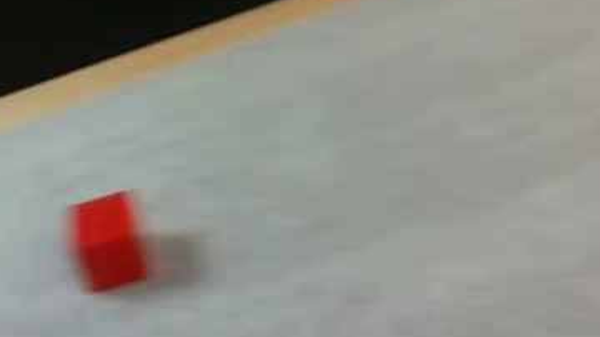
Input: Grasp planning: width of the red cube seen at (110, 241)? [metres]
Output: 0.041
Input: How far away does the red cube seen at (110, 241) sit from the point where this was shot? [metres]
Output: 0.578
